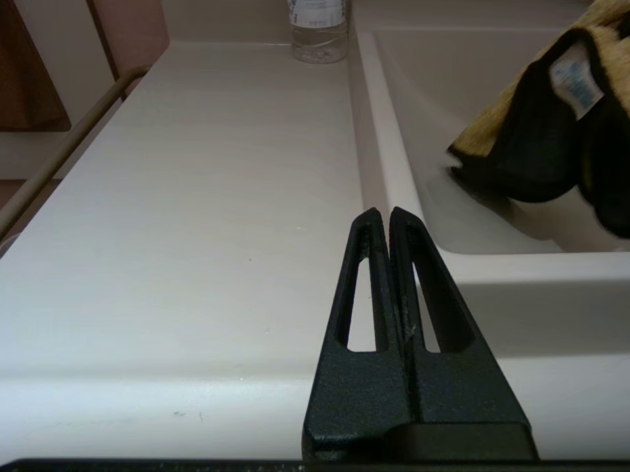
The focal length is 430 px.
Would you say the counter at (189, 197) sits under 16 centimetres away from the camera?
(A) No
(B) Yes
A
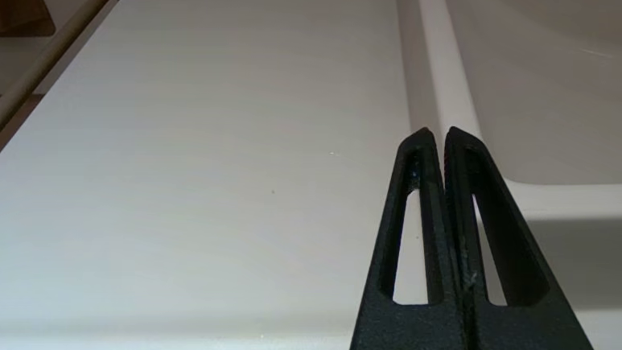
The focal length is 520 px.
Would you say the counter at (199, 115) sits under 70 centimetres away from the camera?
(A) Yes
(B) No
A
